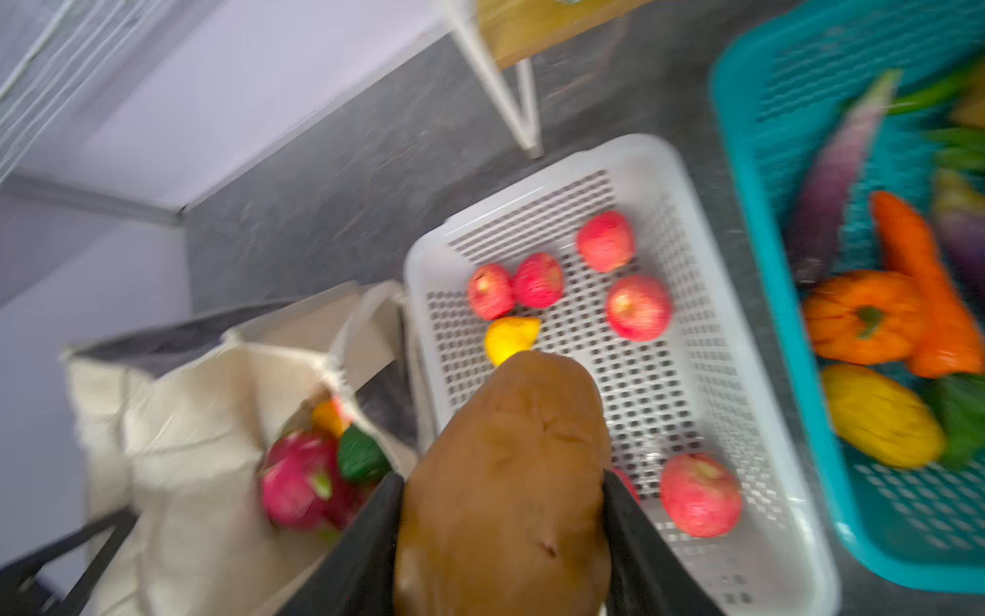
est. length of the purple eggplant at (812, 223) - 6.3 inches
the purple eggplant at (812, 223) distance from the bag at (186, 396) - 23.4 inches
